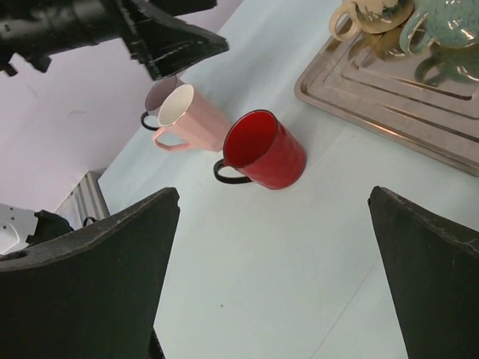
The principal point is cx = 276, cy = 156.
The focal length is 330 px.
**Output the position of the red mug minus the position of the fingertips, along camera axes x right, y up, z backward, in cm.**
(-3.1, 4.8, -33.3)

